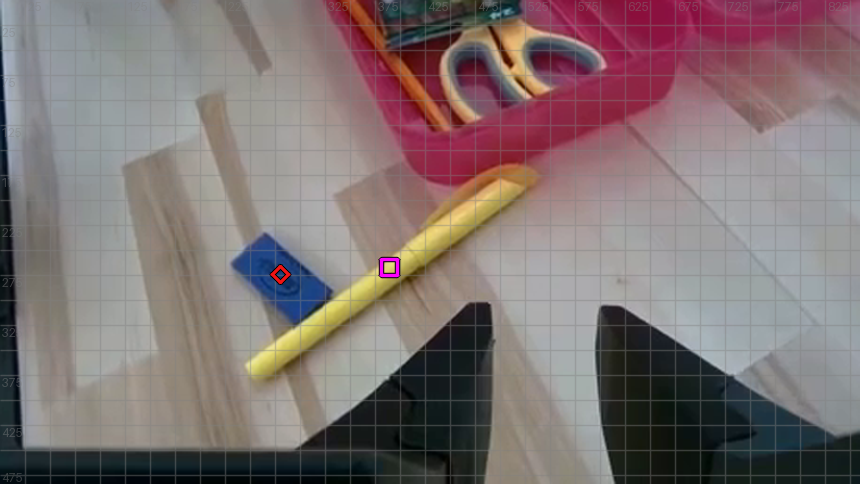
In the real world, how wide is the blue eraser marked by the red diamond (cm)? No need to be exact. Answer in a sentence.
Side to side, the width of the blue eraser marked by the red diamond is about 2 cm.

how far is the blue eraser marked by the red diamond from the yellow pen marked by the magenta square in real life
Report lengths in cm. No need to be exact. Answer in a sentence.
Going straight from the yellow pen marked by the magenta square to the blue eraser marked by the red diamond covers 5 cm.

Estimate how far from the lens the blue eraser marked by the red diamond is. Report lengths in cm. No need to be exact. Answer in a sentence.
From the lens, the blue eraser marked by the red diamond is about 25 cm away.

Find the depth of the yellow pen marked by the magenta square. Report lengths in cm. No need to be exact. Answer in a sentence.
Seen from the camera, the yellow pen marked by the magenta square lies at a depth of 24 cm.

